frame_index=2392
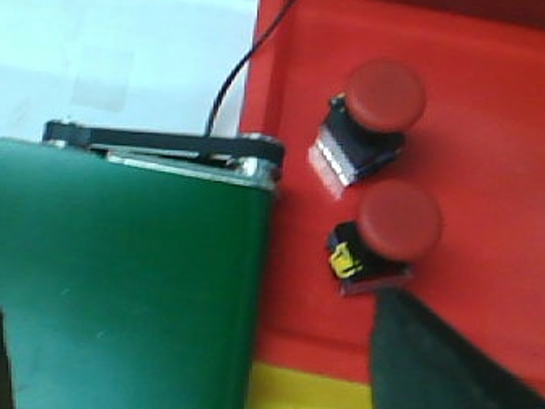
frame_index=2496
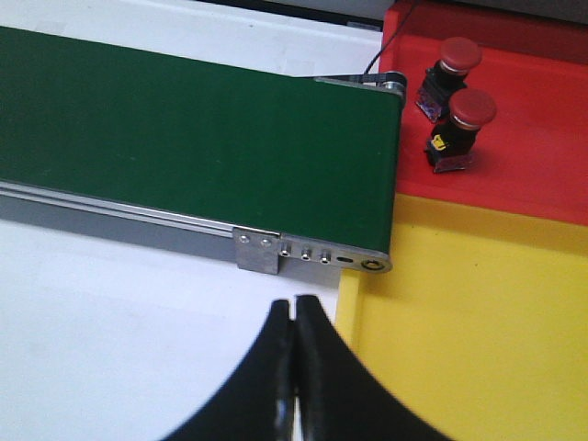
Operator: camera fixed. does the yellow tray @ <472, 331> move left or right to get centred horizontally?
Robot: Left.
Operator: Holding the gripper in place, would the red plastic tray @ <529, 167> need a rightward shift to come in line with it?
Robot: No.
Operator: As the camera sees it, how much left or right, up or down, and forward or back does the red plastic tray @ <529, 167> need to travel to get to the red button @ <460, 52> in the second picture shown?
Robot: Left 0.079m; up 0.099m; back 0.034m.
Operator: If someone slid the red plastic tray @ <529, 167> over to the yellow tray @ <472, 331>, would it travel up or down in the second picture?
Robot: Down.
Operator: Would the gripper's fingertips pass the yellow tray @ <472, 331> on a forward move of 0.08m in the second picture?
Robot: No.
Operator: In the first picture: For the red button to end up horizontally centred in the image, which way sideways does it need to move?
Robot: Left.
